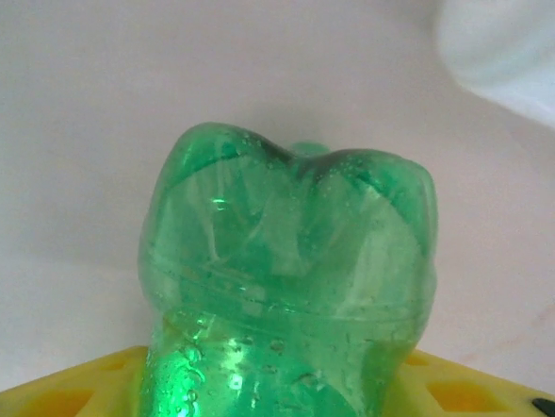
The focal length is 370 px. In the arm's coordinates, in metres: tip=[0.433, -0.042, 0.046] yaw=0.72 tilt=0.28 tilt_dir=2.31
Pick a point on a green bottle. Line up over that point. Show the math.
Green bottle: at (282, 311)
Spot straight below the gripper: (260, 363)
Offset right in the picture ~ 0.004 m
Offset up in the picture ~ 0.023 m
Picture right, in the arm's axes = (cos(yaw), sin(yaw)) = (cos(0.72), sin(0.72)) = (0.752, 0.659)
Picture up, in the arm's axes = (-sin(yaw), cos(yaw)) = (-0.659, 0.752)
Move = offset right * picture right + offset up * picture up = 0.004 * (0.752, 0.659) + 0.023 * (-0.659, 0.752) = (-0.012, 0.020) m
New position = tip + move = (0.433, -0.042) + (-0.012, 0.020) = (0.421, -0.022) m
Length of the move = sqrt((-0.012)**2 + 0.020**2) = 0.023 m
Lined up to begin with (within 0.02 m)? 0.023 >= 0.02, so no
